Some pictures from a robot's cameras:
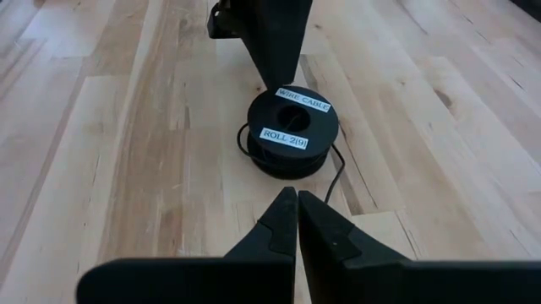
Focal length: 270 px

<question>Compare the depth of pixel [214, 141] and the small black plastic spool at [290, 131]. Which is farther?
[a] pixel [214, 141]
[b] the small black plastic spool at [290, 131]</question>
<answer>a</answer>
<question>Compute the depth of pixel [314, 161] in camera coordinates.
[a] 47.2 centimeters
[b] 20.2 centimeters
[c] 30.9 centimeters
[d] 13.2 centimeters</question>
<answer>b</answer>
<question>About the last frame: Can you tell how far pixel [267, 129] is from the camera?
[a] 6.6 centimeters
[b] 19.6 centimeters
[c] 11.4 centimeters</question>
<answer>b</answer>
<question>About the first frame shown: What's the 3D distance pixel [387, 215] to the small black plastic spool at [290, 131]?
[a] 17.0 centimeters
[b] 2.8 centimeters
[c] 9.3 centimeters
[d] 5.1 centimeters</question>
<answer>c</answer>
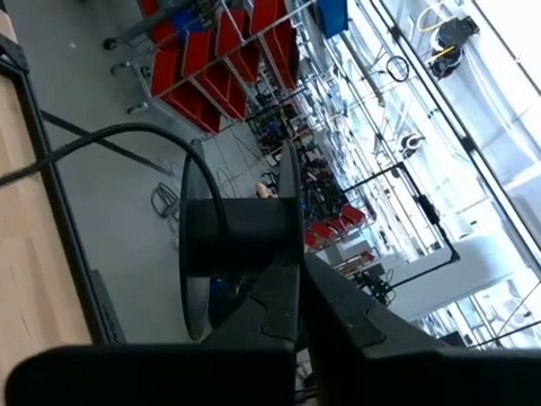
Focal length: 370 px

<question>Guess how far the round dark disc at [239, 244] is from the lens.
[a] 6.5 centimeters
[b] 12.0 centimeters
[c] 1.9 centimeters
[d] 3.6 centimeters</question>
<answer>b</answer>
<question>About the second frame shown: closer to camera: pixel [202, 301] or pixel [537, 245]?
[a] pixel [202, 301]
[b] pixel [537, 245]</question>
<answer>a</answer>
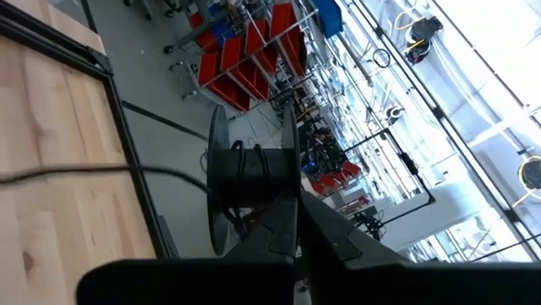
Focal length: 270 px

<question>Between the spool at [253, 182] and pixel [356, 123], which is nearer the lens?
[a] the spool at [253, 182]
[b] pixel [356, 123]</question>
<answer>a</answer>
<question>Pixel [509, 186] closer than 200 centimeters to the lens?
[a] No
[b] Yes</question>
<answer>a</answer>
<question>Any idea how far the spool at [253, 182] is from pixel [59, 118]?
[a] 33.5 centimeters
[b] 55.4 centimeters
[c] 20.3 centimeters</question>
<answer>b</answer>
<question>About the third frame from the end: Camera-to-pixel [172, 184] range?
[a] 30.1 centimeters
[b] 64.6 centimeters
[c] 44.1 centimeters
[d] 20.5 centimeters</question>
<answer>d</answer>
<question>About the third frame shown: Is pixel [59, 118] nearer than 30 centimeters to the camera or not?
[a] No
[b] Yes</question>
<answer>a</answer>
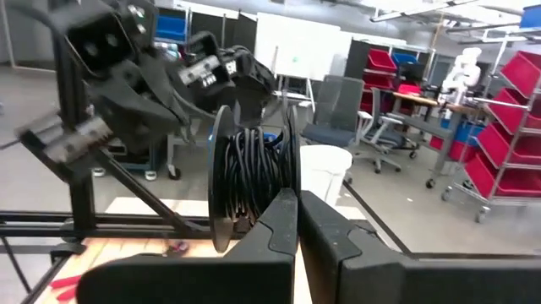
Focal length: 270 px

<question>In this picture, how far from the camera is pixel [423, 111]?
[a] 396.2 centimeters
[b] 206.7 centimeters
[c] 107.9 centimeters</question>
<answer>a</answer>
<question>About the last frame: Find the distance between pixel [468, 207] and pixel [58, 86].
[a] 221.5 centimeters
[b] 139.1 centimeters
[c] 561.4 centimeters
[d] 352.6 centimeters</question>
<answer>d</answer>
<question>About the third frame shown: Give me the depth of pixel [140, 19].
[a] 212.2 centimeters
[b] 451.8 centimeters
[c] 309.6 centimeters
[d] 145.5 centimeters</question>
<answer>c</answer>
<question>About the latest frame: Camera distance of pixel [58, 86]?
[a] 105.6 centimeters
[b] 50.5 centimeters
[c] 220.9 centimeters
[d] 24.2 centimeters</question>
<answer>b</answer>
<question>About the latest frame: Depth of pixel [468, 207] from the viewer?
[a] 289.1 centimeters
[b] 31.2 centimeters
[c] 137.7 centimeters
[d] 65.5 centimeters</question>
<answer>a</answer>
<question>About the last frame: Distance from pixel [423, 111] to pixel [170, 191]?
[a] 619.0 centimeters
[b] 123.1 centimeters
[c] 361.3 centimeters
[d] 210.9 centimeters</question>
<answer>c</answer>
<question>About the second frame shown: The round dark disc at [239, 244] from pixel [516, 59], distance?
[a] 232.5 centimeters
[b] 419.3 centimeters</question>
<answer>b</answer>
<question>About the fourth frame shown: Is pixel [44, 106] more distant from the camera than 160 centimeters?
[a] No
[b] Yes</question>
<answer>b</answer>
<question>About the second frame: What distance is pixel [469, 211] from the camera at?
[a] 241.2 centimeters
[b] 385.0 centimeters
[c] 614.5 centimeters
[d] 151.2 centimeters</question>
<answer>b</answer>
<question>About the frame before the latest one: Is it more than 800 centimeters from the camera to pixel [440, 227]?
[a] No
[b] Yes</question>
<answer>a</answer>
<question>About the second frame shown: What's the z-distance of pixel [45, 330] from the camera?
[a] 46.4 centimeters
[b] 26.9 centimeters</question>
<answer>a</answer>
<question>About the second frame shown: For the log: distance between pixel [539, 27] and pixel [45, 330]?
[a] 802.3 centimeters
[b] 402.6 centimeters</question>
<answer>b</answer>
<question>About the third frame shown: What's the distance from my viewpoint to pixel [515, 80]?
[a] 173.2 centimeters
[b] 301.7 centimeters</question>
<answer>b</answer>
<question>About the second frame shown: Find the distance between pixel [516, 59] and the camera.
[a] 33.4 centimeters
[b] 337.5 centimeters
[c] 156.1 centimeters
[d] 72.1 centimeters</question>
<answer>b</answer>
